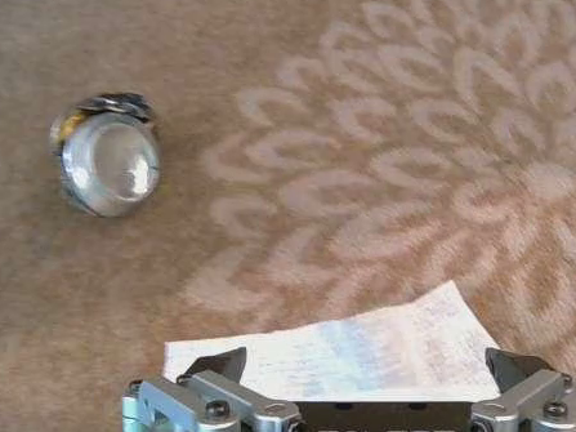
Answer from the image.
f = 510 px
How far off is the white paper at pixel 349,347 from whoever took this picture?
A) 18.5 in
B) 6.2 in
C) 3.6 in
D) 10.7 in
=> D) 10.7 in
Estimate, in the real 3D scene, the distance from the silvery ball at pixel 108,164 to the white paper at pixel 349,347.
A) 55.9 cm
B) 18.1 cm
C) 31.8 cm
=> B) 18.1 cm
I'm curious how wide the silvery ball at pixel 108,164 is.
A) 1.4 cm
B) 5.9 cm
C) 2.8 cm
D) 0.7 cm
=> B) 5.9 cm
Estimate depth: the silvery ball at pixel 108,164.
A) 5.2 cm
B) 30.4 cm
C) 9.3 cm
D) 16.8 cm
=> B) 30.4 cm
